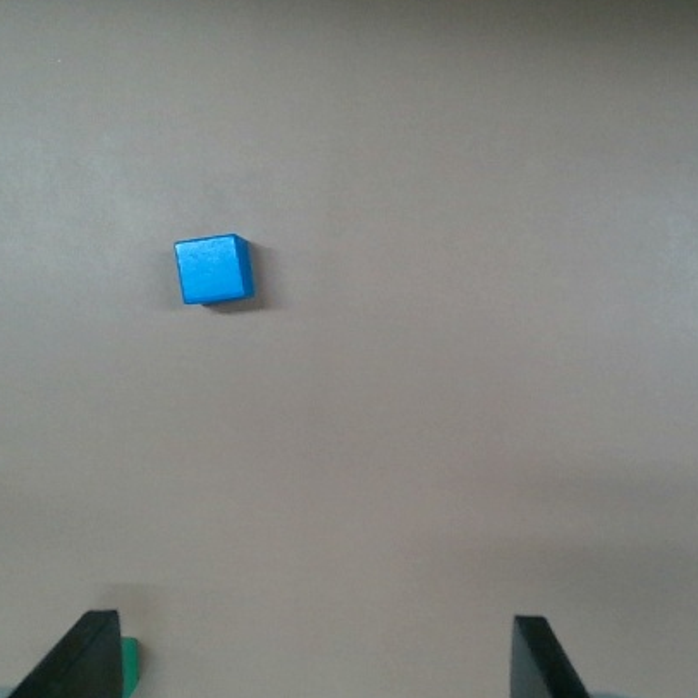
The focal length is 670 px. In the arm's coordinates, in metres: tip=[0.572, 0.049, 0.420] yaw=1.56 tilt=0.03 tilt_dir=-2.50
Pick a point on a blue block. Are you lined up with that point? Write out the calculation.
Blue block: pixel (215, 265)
Where the gripper would land: (359, 413)
Error right in the image ≈ -0.109 m
Error up in the image ≈ 0.125 m
Image right, in the arm's axes = (cos(yaw), sin(yaw)) = (cos(1.56), sin(1.56)) = (0.011, 1.000)
Image up, in the arm's axes = (-sin(yaw), cos(yaw)) = (-1.000, 0.011)
Move = error right * image right + error up * image up = -0.109 * (0.011, 1.000) + 0.125 * (-1.000, 0.011) = (-0.126, -0.108) m
Goal = tip + move = (0.572, 0.049) + (-0.126, -0.108) = (0.446, -0.059) m
Distance to move = sqrt((-0.126)^2 + (-0.108)^2) = 0.166 m
Lined up (within 0.02 m)? 0.166 >= 0.02, so no
